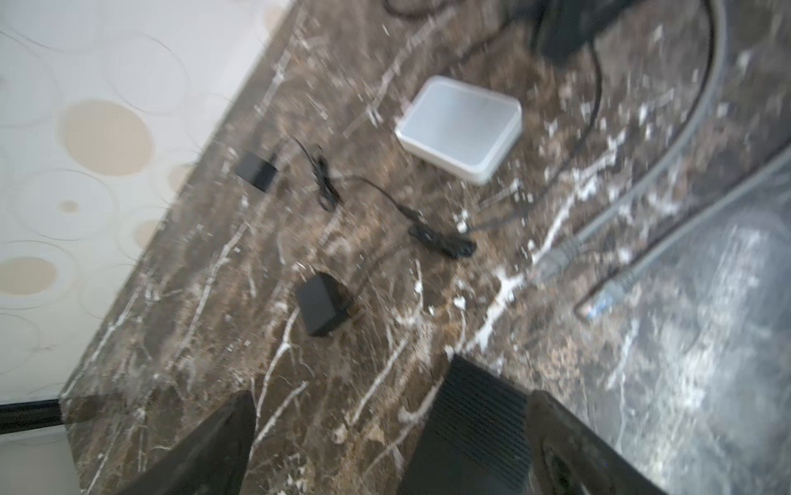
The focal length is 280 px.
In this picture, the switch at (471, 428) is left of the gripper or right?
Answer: right
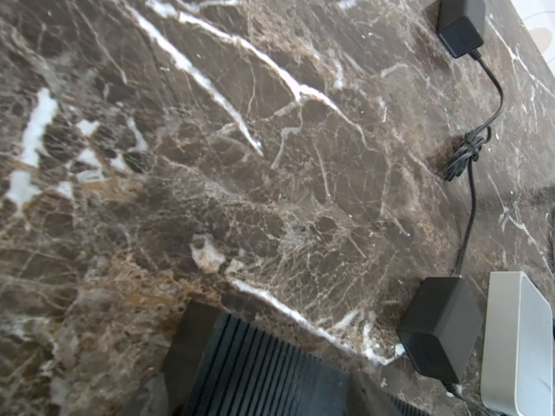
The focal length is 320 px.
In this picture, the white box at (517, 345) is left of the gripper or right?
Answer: right
